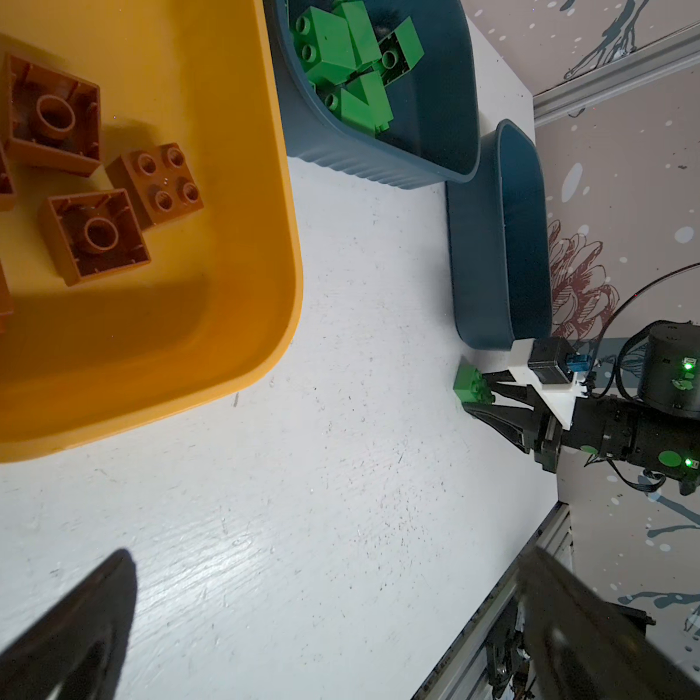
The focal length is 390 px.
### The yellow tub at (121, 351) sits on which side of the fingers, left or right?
Left

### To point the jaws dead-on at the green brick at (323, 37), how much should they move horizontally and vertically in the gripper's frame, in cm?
Right: 0.2 centimeters, up: 13.9 centimeters

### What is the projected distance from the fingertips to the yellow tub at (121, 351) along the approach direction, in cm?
11.0 centimeters

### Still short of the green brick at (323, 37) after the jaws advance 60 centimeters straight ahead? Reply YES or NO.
NO

